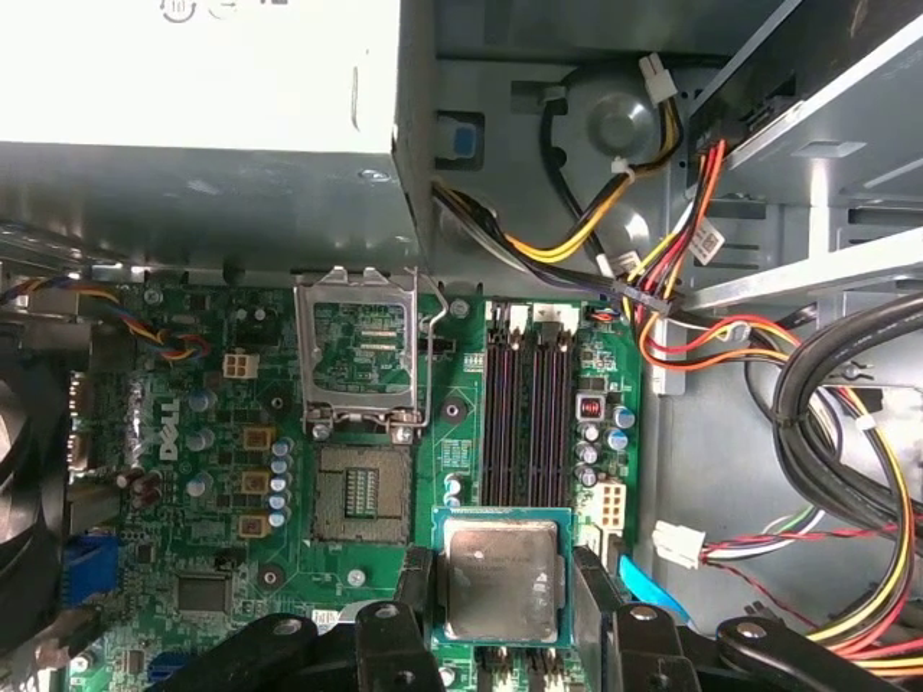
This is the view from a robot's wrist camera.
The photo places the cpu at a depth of fifteen centimetres.
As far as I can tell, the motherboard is twenty-four centimetres from the camera.
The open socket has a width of four centimetres.
